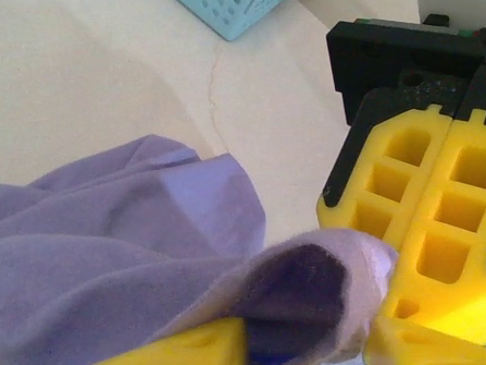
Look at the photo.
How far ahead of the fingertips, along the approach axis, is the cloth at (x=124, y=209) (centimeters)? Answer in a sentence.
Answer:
The approach depth from the fingertips to the cloth at (x=124, y=209) is about 17.4 cm.
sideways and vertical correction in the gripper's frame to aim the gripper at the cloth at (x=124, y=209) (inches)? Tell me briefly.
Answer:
You'd move 4.7 in left and 2.7 in down.
